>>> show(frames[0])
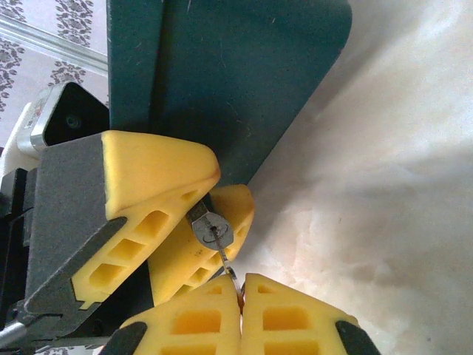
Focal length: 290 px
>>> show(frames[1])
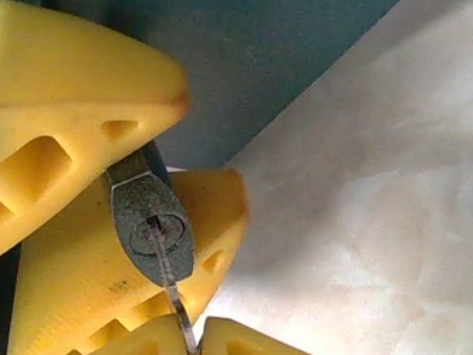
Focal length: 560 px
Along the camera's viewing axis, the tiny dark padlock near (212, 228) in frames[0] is 4.4 in out.
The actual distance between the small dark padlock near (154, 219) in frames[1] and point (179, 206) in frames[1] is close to 0.2 in.
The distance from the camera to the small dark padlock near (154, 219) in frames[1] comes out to 4.1 in.
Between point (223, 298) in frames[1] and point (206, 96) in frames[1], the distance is 3.4 in.
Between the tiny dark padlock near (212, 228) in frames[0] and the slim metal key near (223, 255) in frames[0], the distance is 0.6 in.
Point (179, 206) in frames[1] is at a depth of 4.1 in.
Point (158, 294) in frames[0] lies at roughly 4.8 in from the camera.
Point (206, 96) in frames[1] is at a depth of 5.4 in.
